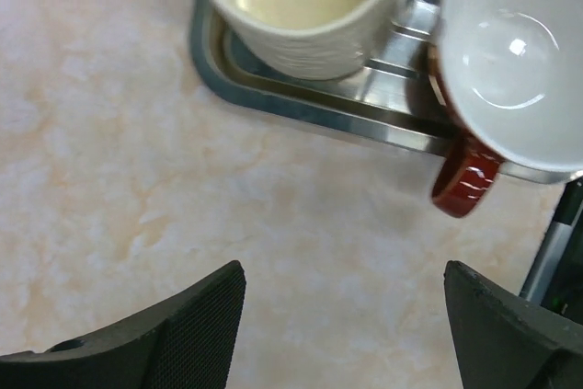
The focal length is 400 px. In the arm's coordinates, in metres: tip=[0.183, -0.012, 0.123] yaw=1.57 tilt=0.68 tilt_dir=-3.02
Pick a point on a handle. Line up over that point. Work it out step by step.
Handle: at (471, 165)
Where the gripper would land: (360, 216)
Offset right in the picture ~ 0.054 m
Offset up in the picture ~ 0.037 m
Picture right, in the arm's axes = (cos(yaw), sin(yaw)) = (cos(1.57), sin(1.57)) = (0.001, 1.000)
Picture up, in the arm's axes = (-sin(yaw), cos(yaw)) = (-1.000, 0.001)
Move = offset right * picture right + offset up * picture up = 0.054 * (0.001, 1.000) + 0.037 * (-1.000, 0.001) = (-0.037, 0.054) m
Target = tip + move = (0.183, -0.012) + (-0.037, 0.054) = (0.146, 0.042) m
Distance to move = sqrt((-0.037)**2 + 0.054**2) = 0.065 m
Lined up already (within 0.02 m)? 0.065 >= 0.02, so no
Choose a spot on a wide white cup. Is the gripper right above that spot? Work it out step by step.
Wide white cup: at (322, 51)
Where the gripper would land: (360, 216)
Offset right in the picture ~ -0.014 m
Offset up in the picture ~ 0.087 m
Picture right, in the arm's axes = (cos(yaw), sin(yaw)) = (cos(1.57), sin(1.57)) = (0.001, 1.000)
Picture up, in the arm's axes = (-sin(yaw), cos(yaw)) = (-1.000, 0.001)
Move = offset right * picture right + offset up * picture up = -0.014 * (0.001, 1.000) + 0.087 * (-1.000, 0.001) = (-0.087, -0.014) m
Target = tip + move = (0.183, -0.012) + (-0.087, -0.014) = (0.096, -0.026) m
Distance to move = sqrt((-0.087)**2 + (-0.014)**2) = 0.088 m
Lined up (within 0.02 m)? 0.088 >= 0.02, so no
